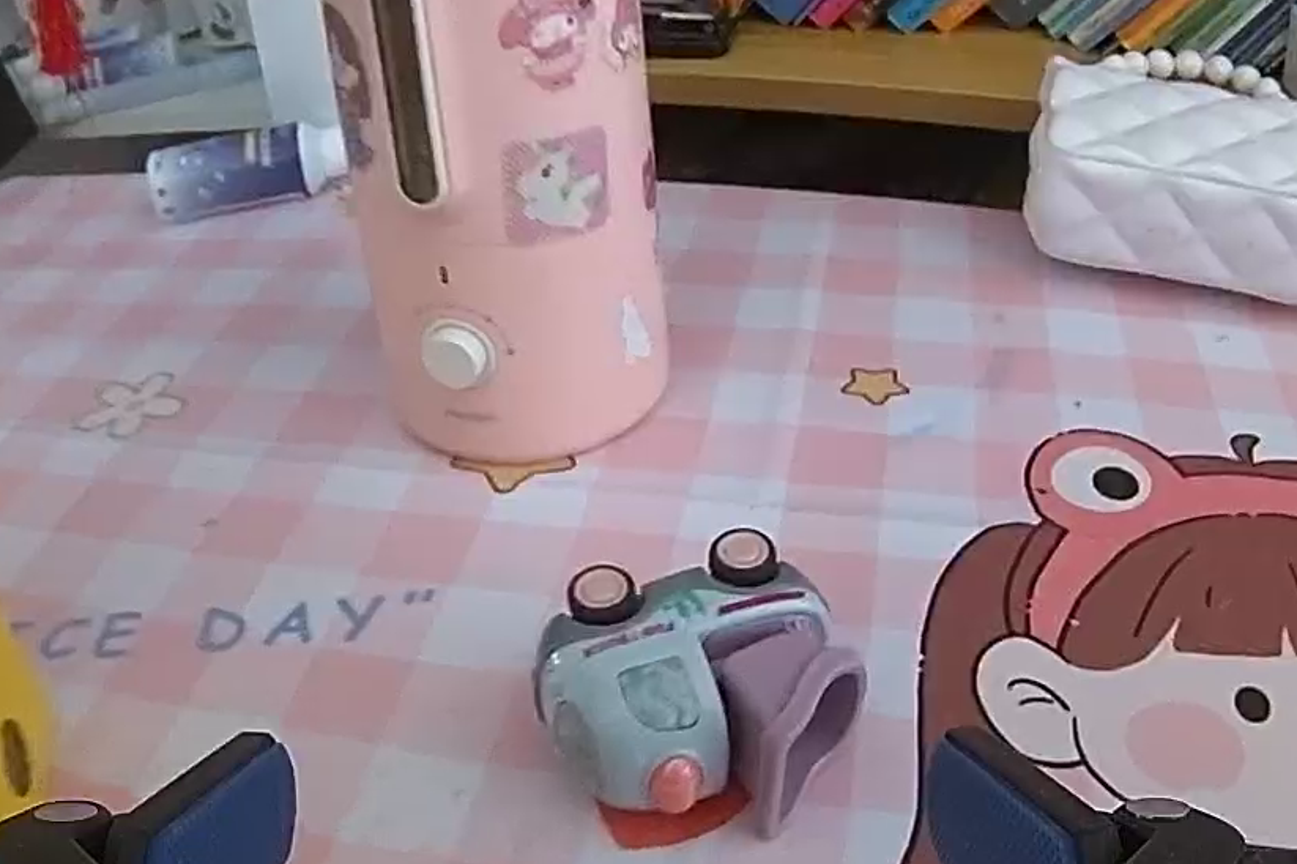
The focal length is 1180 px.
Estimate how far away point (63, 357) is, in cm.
40.8
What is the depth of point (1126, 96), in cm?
37.6
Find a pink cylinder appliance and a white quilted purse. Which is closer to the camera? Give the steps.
Pink cylinder appliance: at (483, 11), depth ≈ 25.3 cm
White quilted purse: at (1192, 183), depth ≈ 34.6 cm
Compare the depths: 25.3 < 34.6
Closer: pink cylinder appliance
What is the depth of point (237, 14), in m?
0.657
